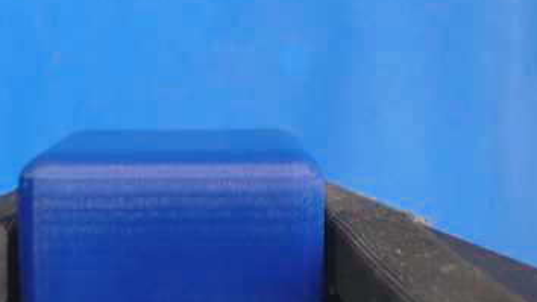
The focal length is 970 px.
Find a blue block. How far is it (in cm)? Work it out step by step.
Location: (173, 245)
Opposite edges: (21, 282), (320, 282)
Size in the image = 320 − 21 = 299 px
Physical size ≈ 4.0 cm
Depth = focal length × physical size ÷ size in the image = 970 × 4.0 ÷ 299 = 13.0 cm
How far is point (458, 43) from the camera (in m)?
0.364
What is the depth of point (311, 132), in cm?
36.7
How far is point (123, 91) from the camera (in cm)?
36.5
